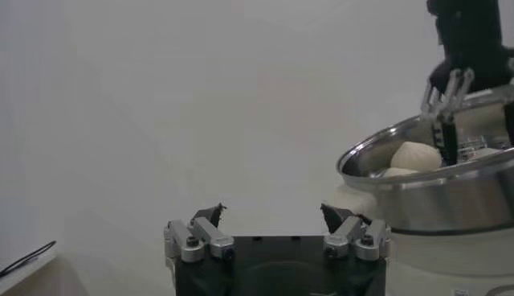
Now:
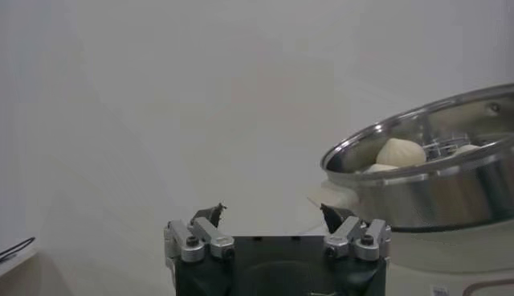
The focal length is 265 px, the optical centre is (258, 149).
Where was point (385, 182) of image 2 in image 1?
[403, 186]
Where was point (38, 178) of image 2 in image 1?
[58, 184]
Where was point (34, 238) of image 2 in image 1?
[55, 242]
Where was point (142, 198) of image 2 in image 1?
[158, 202]
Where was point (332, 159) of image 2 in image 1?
[346, 163]
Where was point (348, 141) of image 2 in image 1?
[362, 145]
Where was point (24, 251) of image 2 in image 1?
[45, 254]
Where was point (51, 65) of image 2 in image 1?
[71, 74]
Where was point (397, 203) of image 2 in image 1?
[416, 206]
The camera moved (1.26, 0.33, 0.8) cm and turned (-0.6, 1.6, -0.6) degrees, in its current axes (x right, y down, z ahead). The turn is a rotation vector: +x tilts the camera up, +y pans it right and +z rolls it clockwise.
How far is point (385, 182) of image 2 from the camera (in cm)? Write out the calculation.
Match in image 1: (403, 186)
Lens distortion: small
With the camera's turn undone = (403, 186) rotated by (0.6, -1.6, 0.6) degrees = (393, 184)
Disparity in x = 393 - 385 = 8 px, too small to triangulate
Estimated depth ~ 28.3 cm
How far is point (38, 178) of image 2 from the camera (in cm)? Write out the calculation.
Match in image 1: (58, 184)
Lens distortion: small
With the camera's turn undone = (58, 184) rotated by (0.6, -1.6, 0.6) degrees = (46, 180)
Disparity in x = 46 - 38 = 8 px, too small to triangulate
Estimated depth ~ 58.3 cm
